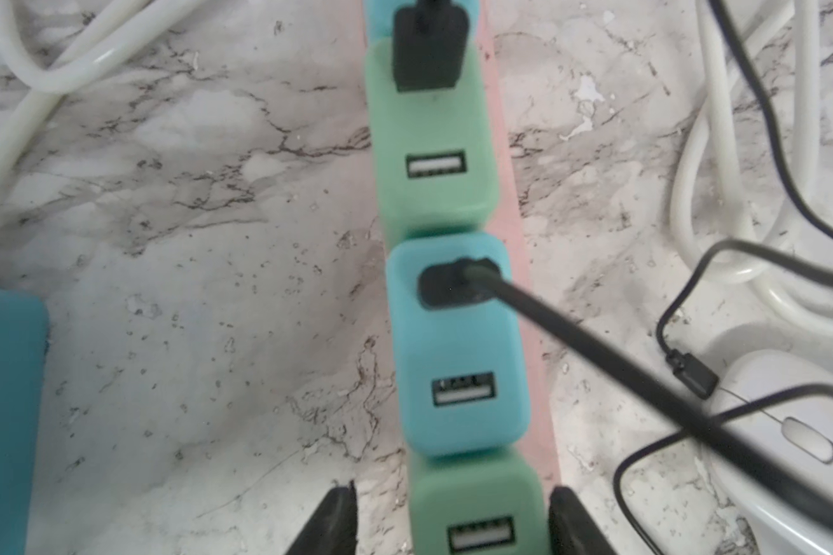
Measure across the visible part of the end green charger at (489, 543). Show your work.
Physical span ≈ 2.5 cm
Edge pixels: (414, 551), (550, 538)
Span in pixels = sqrt((550 - 414)^2 + (551 - 538)^2) = 137 px
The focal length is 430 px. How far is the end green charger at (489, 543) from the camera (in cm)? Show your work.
Distance = focal length * physical span / span in pixels = 430 * 2.5 / 137 = 7.8 cm
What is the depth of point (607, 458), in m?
0.16
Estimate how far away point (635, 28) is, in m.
0.19
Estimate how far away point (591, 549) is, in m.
0.07
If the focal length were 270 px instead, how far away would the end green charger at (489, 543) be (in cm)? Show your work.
Distance = focal length * physical span / span in pixels = 270 * 2.5 / 137 = 4.9 cm
